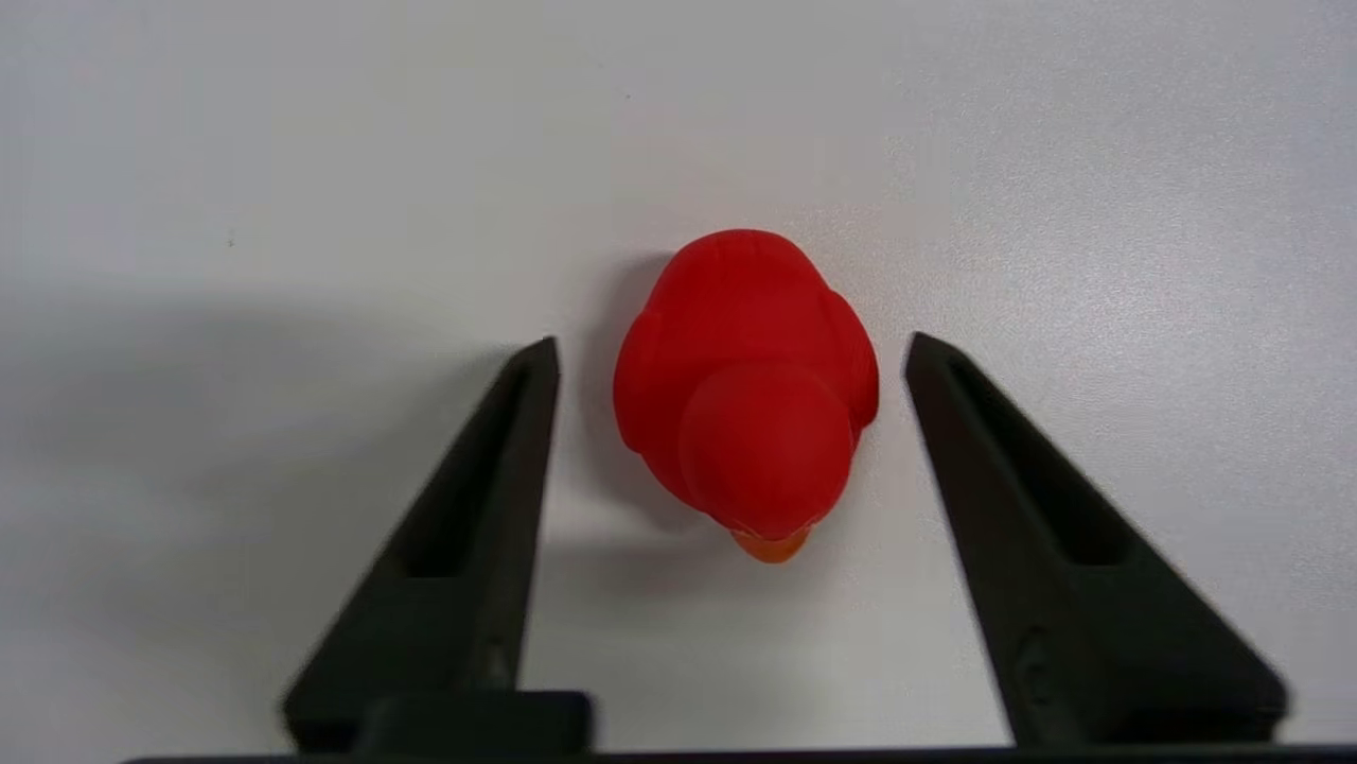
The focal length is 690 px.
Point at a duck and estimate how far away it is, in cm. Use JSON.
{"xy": [749, 394], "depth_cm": 9.8}
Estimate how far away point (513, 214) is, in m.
0.134
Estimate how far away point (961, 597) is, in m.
0.137
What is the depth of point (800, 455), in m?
0.096
